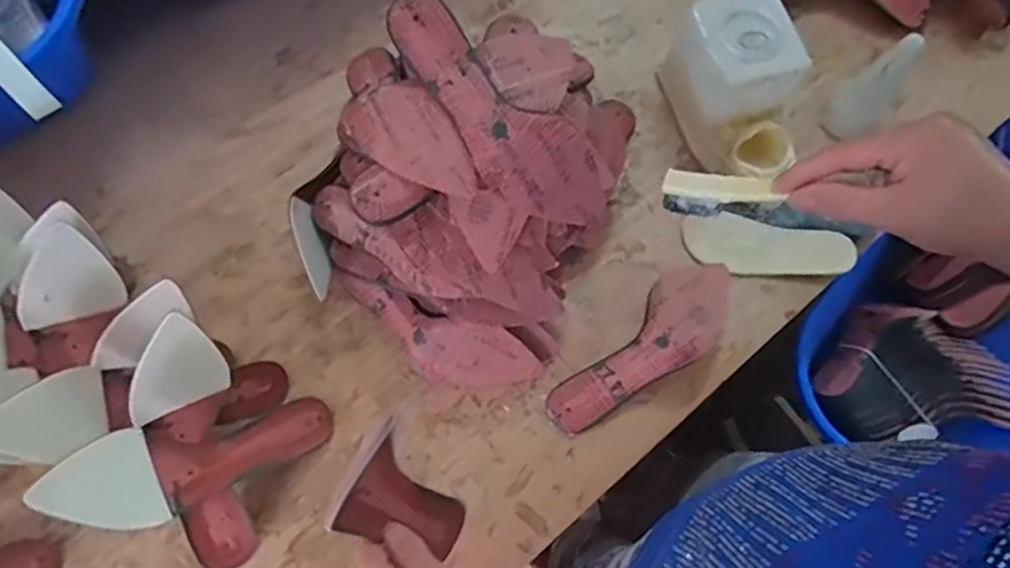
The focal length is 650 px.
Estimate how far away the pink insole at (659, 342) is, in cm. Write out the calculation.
Opposite edges: (726, 269), (566, 434)
Actual span ≈ 23.7 cm
Span in the image = √((726 − 566)² + (434 − 269)²) = 230 px
Depth = focal length × actual span ÷ span in the image = 650 × 23.7 ÷ 230 = 67.0 cm
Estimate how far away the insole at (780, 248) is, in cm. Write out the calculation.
Opposite edges: (681, 233), (854, 264)
Actual span ≈ 19.6 cm
Span in the image = √((854 − 681)² + (264 − 233)²) = 176 px
Depth = focal length × actual span ÷ span in the image = 650 × 19.6 ÷ 176 = 72.4 cm
